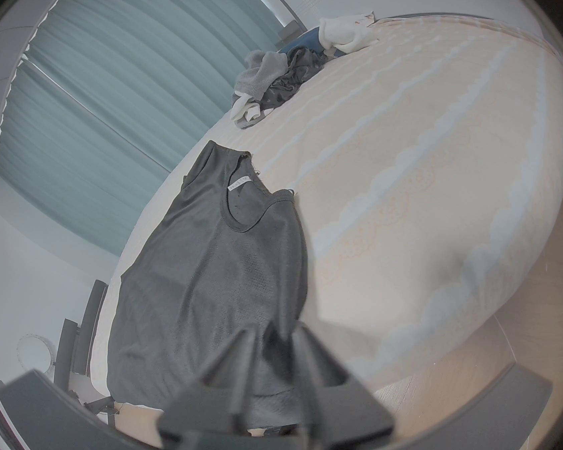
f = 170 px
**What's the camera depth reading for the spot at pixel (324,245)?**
The depth is 11.4 cm.

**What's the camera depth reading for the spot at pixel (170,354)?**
The depth is 13.4 cm.

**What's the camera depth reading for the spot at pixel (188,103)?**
The depth is 121.4 cm.

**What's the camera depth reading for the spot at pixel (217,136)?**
The depth is 64.8 cm.

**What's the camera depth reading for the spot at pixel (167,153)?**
The depth is 141.9 cm.

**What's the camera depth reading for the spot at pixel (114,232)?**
The depth is 171.5 cm.

